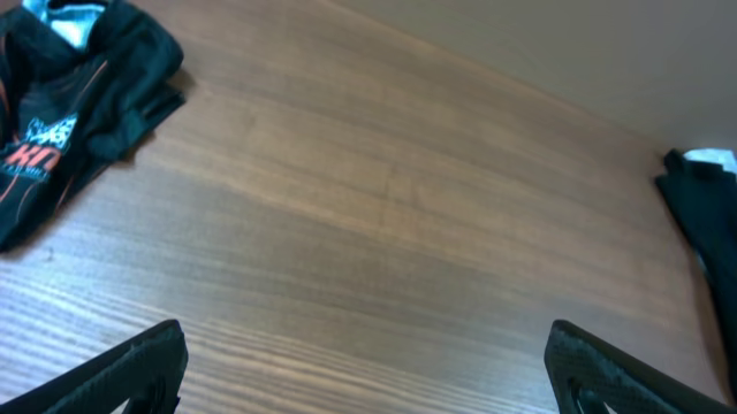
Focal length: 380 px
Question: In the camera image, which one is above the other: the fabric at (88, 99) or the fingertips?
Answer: The fabric at (88, 99) appears above the fingertips in the camera image.

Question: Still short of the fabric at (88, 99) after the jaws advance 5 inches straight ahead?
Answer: yes

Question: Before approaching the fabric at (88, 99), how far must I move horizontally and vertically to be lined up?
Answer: Move 9.4 inches to the left and 0.7 inches up.

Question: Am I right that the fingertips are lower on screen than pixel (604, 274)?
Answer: Yes.

